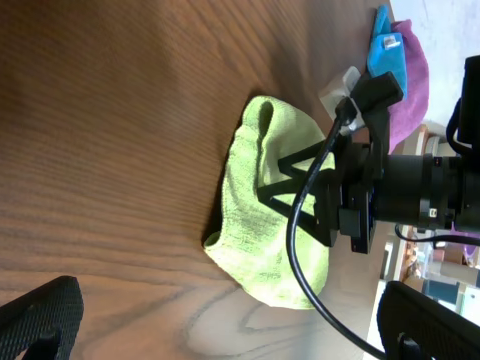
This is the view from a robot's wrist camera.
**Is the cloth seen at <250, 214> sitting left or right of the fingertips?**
Right.

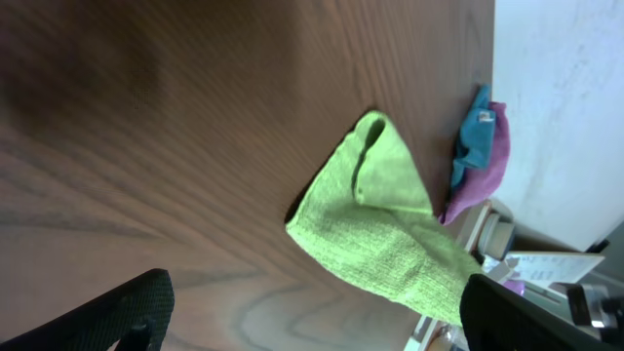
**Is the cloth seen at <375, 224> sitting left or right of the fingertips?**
Right.

